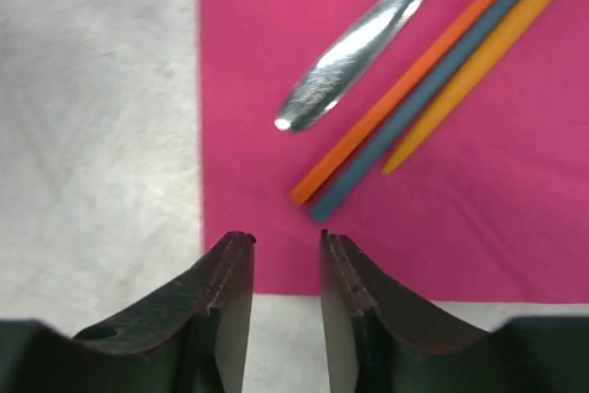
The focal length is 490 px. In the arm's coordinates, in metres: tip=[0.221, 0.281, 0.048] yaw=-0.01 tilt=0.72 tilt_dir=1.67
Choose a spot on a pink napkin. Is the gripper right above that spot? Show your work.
Pink napkin: at (543, 195)
Going straight down, the gripper lands at: (290, 205)
Offset right in the image ≈ 0.098 m
Offset up in the image ≈ 0.006 m
Image right, in the arm's axes = (cos(yaw), sin(yaw)) = (cos(-0.01), sin(-0.01)) = (1.000, -0.010)
Image up, in the arm's axes = (-sin(yaw), cos(yaw)) = (0.010, 1.000)
Move = offset right × image right + offset up × image up = 0.098 × (1.000, -0.010) + 0.006 × (0.010, 1.000) = (0.098, 0.005) m
Goal = tip + move = (0.221, 0.281) + (0.098, 0.005) = (0.319, 0.286) m
Distance to move = √(0.098² + 0.005²) = 0.098 m
Lined up (within 0.02 m)? 0.098 ≥ 0.02, so no
